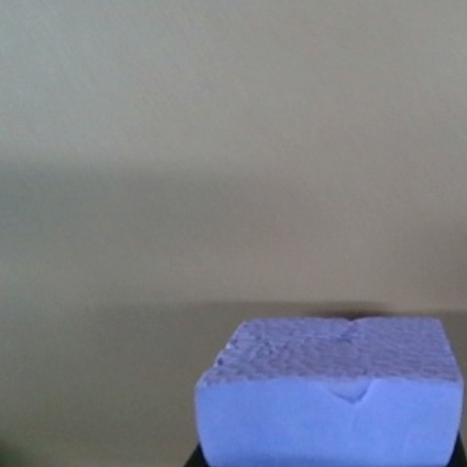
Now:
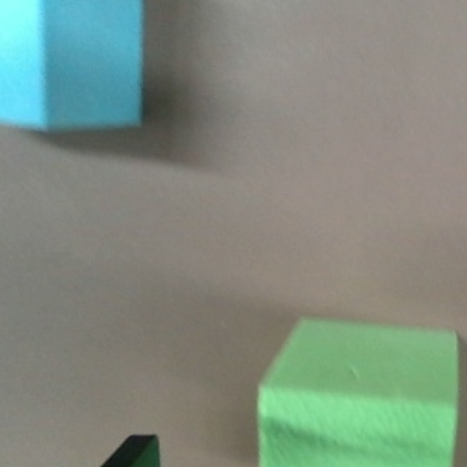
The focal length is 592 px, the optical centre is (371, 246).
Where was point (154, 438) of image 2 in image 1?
on the gripper
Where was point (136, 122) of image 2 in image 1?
out of view
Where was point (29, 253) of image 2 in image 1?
out of view
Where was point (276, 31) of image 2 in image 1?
out of view
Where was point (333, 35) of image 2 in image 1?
out of view
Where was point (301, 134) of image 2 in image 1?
out of view
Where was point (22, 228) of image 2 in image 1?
out of view
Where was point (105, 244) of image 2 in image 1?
out of view
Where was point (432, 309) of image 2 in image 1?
out of view
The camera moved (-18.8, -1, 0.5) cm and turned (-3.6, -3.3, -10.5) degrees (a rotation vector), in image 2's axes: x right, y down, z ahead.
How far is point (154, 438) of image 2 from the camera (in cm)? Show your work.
Match in image 1: it moves with the camera, so can't triangulate
Estimated depth ≈ 14.8 cm
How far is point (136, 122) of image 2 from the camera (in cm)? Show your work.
Match in image 1: out of view, so can't triangulate
Estimated depth ≈ 21.5 cm
